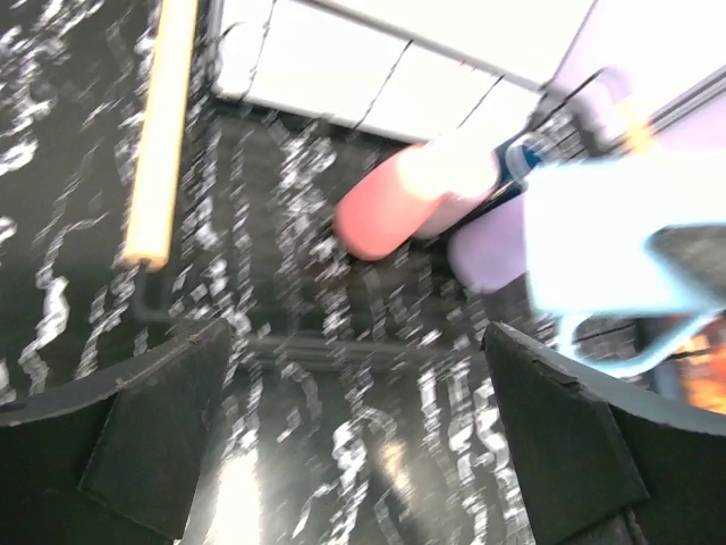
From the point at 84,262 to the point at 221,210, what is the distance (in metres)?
0.128

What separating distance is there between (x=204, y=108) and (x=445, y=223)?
286 mm

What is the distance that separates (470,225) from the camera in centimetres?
50.2

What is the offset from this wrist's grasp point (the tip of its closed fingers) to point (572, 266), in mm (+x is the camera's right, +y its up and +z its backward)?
(99, 24, -57)

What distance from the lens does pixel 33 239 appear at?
35.7 cm

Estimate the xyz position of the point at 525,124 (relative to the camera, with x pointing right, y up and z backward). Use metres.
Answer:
(0.208, 0.197, -0.568)

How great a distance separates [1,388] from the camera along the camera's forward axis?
31.5cm

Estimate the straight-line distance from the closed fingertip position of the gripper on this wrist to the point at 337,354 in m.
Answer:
0.292

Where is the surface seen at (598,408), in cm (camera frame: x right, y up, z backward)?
(4.4, -2.4, -8.2)

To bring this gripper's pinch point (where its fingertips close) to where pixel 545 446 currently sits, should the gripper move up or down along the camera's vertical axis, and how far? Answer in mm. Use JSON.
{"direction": "down", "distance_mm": 21}

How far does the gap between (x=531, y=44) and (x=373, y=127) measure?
0.216 meters

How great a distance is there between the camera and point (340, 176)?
51.4 centimetres

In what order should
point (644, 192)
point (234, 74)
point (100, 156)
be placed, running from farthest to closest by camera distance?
1. point (234, 74)
2. point (100, 156)
3. point (644, 192)

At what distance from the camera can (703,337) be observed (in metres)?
0.652

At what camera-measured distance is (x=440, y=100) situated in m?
0.499

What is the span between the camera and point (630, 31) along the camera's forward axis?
63.3cm

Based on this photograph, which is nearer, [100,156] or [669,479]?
[669,479]

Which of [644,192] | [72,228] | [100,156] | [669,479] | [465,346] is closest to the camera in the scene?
[669,479]

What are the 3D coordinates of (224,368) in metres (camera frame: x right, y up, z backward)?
(-0.046, -0.030, -0.144)

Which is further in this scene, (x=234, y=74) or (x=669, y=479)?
(x=234, y=74)

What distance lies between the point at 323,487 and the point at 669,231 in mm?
330

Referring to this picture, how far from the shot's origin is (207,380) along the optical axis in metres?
0.127

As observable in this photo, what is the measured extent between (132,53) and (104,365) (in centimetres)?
32.2

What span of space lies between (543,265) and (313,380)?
265 mm

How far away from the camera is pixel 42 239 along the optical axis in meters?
0.360

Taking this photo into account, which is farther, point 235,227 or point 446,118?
point 446,118

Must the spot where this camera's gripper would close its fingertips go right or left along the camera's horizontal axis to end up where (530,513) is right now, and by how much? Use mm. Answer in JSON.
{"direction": "right", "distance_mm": 45}
